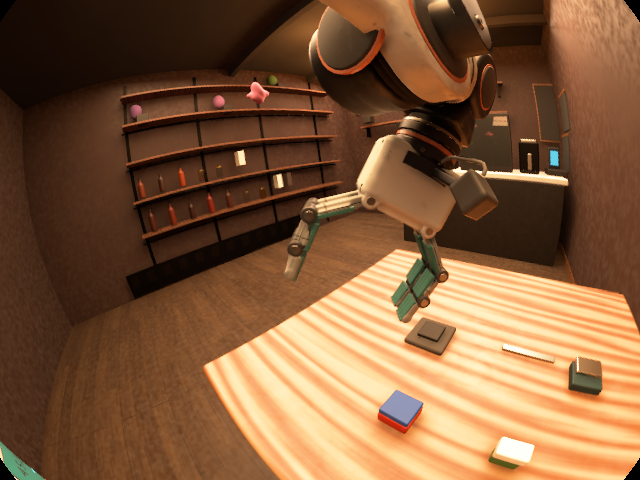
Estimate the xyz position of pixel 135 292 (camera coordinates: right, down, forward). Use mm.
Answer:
(-2621, 746, 2533)

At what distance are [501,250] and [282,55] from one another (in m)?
4.24

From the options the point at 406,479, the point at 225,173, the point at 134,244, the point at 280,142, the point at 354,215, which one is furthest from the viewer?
the point at 354,215

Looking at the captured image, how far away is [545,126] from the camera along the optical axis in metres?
2.06

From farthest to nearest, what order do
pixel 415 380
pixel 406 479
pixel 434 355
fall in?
pixel 434 355 → pixel 415 380 → pixel 406 479

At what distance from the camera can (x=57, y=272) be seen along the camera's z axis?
5.507ft

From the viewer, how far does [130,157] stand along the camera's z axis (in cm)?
228.1

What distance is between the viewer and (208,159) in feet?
10.19

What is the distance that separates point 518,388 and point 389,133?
4.89 m

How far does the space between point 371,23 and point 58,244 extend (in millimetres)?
3856

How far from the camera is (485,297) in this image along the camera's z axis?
0.56 metres

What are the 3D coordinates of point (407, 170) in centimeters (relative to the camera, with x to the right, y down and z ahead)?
(7.2, -5.7, 17.7)

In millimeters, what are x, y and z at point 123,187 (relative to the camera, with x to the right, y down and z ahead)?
(-2647, -707, 2305)

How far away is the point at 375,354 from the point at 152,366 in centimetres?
198.5

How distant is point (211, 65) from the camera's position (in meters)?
2.62

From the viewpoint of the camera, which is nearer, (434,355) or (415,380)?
(415,380)

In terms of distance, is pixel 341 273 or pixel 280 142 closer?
pixel 341 273

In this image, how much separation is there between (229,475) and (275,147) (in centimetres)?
426.3

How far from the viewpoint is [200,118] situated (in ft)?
9.37

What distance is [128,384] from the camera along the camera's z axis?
1.17 metres

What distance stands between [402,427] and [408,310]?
229 mm

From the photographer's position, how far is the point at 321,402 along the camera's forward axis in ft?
1.21

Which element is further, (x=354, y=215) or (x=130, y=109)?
(x=354, y=215)
